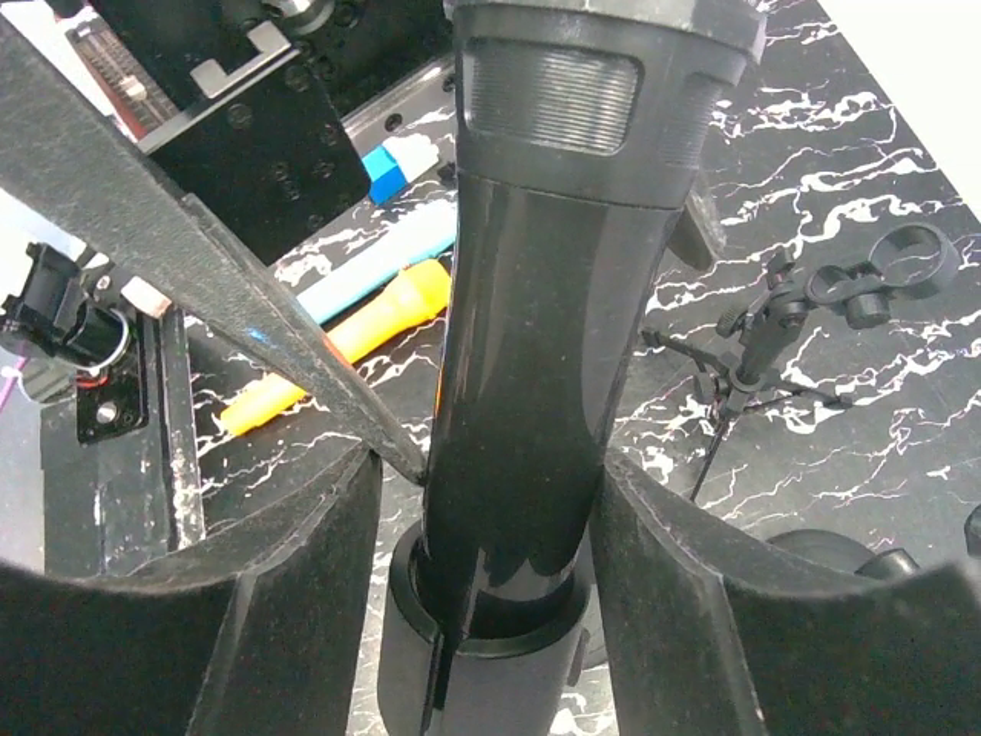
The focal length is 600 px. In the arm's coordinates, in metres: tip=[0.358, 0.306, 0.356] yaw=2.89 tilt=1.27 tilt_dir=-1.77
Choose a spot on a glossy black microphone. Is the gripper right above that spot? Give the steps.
Glossy black microphone: at (587, 98)
Going straight down, the gripper lands at: (485, 454)
Gap right in the image ≈ 0.028 m
Gap up in the image ≈ 0.028 m
Image right, in the arm's axes = (cos(yaw), sin(yaw)) = (cos(2.89), sin(2.89)) = (-0.969, 0.249)
Image up, in the arm's axes = (-sin(yaw), cos(yaw)) = (-0.249, -0.969)
Move = gap right × image right + gap up × image up = 0.028 × (-0.969, 0.249) + 0.028 × (-0.249, -0.969) = (-0.034, -0.020) m
New position = tip + move = (0.358, 0.306) + (-0.034, -0.020) = (0.324, 0.286) m
Length of the move = √((-0.034)² + (-0.020)²) = 0.039 m
Lined up (within 0.02 m)? 0.039 ≥ 0.02, so no
